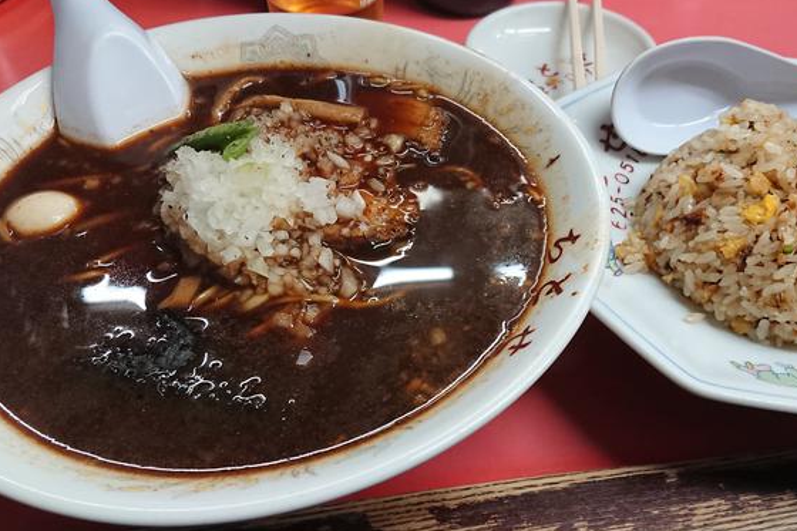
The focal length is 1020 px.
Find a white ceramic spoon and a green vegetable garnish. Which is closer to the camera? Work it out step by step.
White ceramic spoon: pixel (760, 74), depth: about 45.5 cm
Green vegetable garnish: pixel (222, 138), depth: about 36.0 cm
Depths: 36.0 < 45.5
Answer: green vegetable garnish
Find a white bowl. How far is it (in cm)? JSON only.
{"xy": [550, 43], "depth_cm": 53.4}
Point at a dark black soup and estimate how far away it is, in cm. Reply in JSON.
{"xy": [244, 292], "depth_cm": 34.6}
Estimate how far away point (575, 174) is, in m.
0.348
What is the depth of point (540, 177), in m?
0.364
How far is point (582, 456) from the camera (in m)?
0.351
